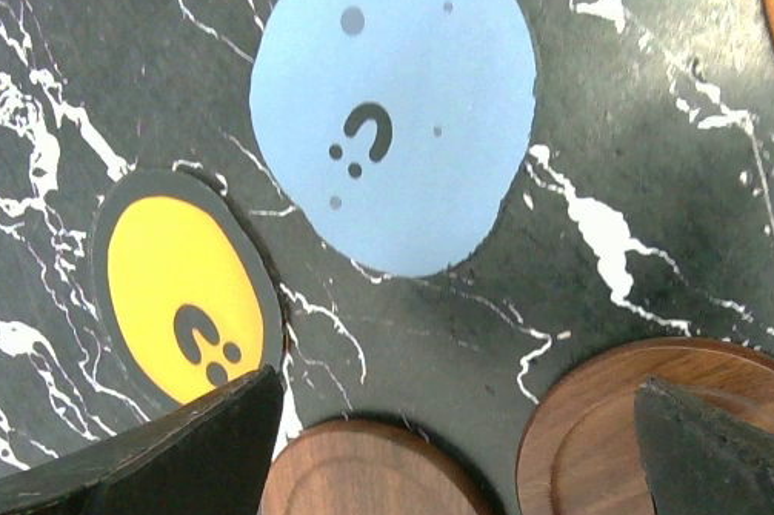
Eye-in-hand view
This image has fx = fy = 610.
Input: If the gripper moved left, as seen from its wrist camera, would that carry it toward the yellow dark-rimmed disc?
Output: yes
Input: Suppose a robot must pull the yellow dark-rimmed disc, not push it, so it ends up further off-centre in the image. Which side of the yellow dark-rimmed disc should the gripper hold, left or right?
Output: left
